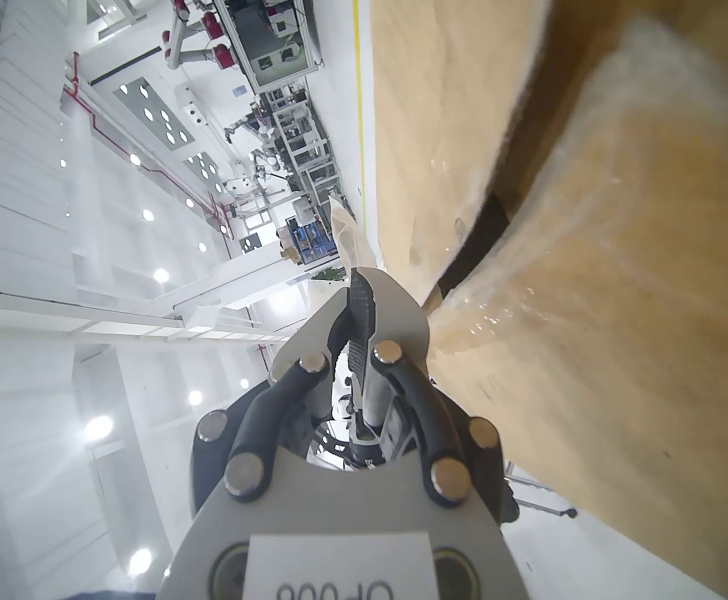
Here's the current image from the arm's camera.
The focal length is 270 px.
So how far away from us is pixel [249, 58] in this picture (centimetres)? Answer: Approx. 278.8 centimetres
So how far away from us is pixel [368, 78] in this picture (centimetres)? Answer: Approx. 202.5 centimetres
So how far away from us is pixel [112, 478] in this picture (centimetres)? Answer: Approx. 300.2 centimetres
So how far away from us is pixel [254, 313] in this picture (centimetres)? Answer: Approx. 736.7 centimetres
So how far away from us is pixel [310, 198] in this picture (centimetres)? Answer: Approx. 511.2 centimetres
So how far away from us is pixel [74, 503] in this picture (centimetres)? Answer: Approx. 241.1 centimetres
